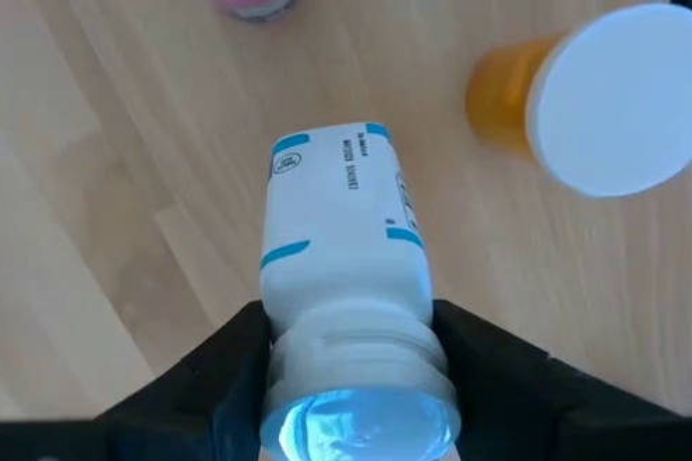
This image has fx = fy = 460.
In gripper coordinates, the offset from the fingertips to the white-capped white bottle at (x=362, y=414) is 0.0 inches to the right, 0.0 inches down and 1.2 inches back.
